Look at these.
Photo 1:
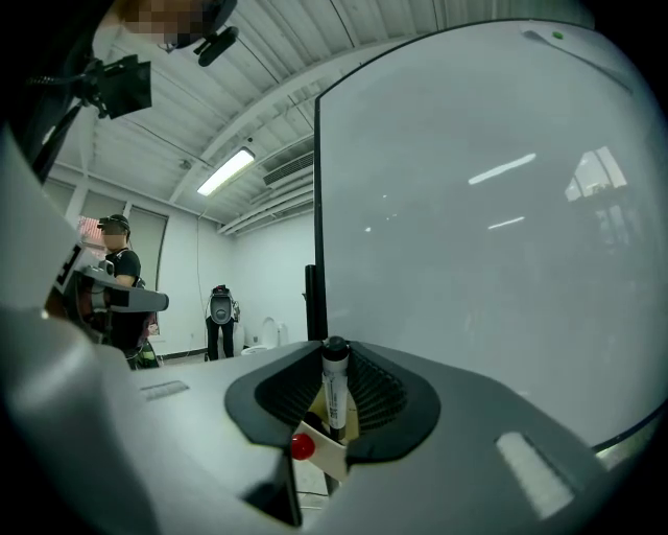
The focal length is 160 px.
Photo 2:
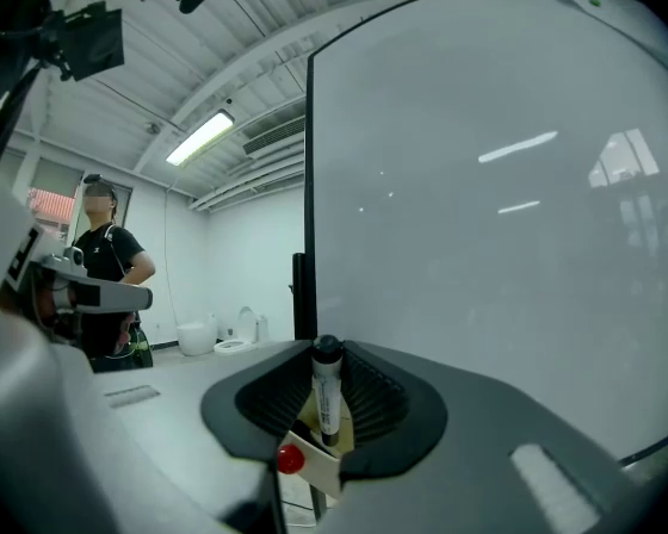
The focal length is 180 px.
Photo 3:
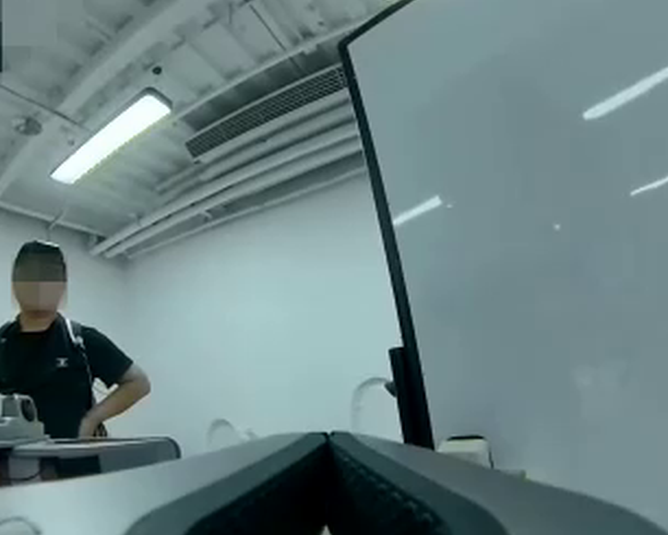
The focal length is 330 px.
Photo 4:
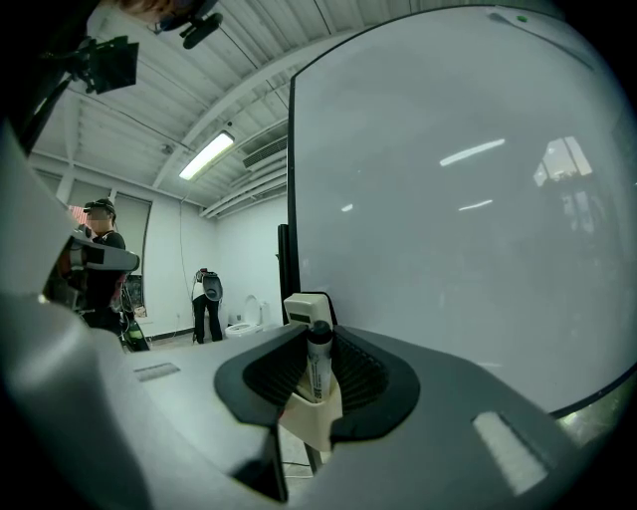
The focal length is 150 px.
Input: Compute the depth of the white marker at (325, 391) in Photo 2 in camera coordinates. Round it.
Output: 0.1 meters
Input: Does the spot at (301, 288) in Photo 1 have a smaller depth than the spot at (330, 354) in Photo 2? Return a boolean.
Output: False
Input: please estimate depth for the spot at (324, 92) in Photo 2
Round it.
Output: 0.3 meters
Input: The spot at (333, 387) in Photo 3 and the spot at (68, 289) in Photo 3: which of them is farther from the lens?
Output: The spot at (68, 289) in Photo 3
